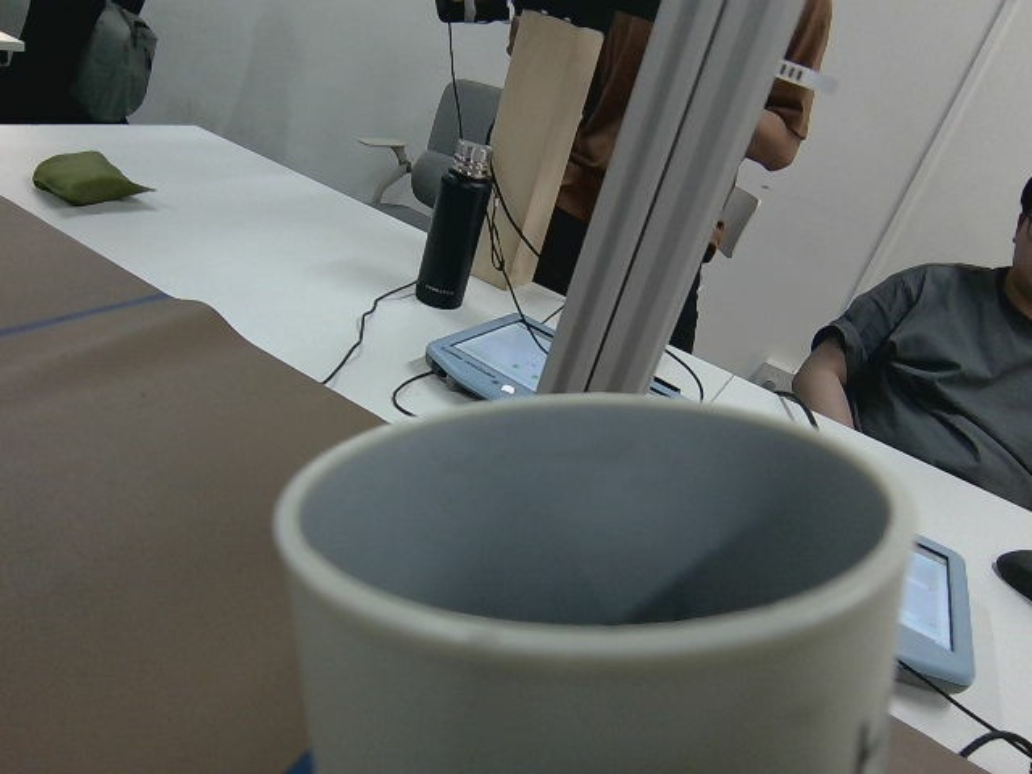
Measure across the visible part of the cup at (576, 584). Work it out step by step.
True size ≈ 7.8 cm
Endpoints: (289, 584), (900, 584)
Size in the image = 900 - 289 = 611 px
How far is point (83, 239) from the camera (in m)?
0.939
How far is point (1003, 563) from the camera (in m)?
0.839
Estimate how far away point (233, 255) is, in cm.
102.1
